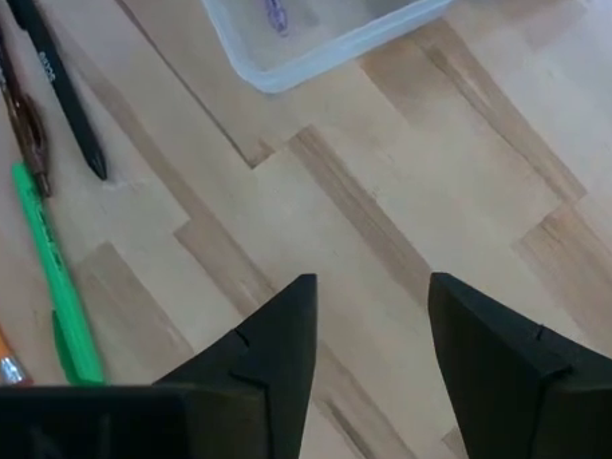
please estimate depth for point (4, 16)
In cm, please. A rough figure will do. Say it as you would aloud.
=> Twenty-seven centimetres
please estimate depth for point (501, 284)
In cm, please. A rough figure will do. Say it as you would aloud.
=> Twenty-four centimetres
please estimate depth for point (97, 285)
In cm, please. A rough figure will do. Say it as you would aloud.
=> Twenty-five centimetres
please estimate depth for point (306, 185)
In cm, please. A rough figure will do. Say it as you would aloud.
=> Twenty-five centimetres
